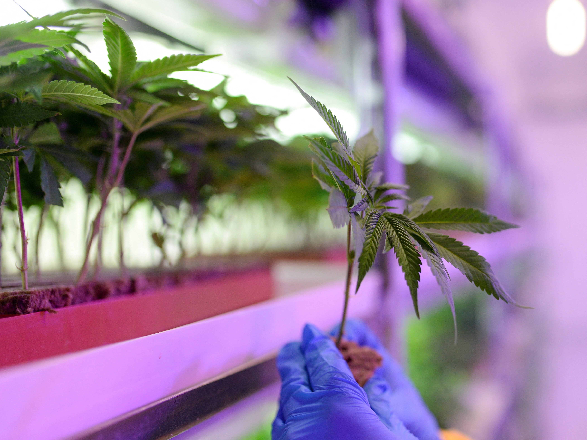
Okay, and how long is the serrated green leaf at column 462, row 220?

about 6.8 cm

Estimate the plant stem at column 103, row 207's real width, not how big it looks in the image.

about 0.4 cm

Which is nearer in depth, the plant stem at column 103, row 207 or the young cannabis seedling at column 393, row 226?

the young cannabis seedling

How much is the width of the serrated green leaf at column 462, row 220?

about 1.4 cm

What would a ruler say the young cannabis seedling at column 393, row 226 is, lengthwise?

about 18.4 cm

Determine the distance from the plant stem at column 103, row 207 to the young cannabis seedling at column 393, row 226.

about 21.1 cm

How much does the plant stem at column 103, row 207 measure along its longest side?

about 11.8 cm

